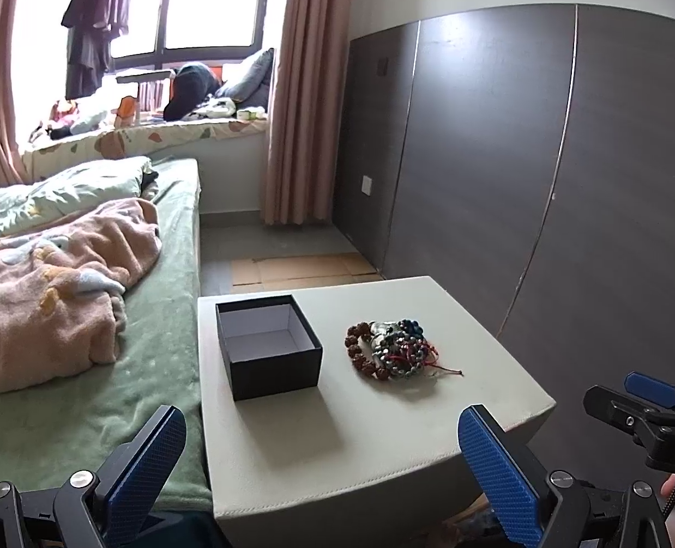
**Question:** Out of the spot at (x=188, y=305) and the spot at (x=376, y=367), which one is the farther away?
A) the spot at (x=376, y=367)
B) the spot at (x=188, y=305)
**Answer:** B)

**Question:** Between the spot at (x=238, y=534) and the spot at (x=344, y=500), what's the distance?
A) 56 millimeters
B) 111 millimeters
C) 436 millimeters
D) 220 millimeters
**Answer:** B)

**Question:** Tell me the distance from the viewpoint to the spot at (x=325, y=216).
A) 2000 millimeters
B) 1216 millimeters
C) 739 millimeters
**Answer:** A)

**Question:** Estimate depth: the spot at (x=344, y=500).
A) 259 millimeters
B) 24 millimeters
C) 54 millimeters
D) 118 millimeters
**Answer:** A)

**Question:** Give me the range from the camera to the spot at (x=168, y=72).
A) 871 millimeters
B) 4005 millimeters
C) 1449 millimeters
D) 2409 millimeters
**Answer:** C)

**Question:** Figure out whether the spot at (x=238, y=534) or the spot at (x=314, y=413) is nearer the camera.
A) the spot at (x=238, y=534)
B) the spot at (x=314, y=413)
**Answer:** A)

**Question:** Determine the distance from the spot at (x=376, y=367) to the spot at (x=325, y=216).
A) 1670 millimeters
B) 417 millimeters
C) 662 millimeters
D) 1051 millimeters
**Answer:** A)

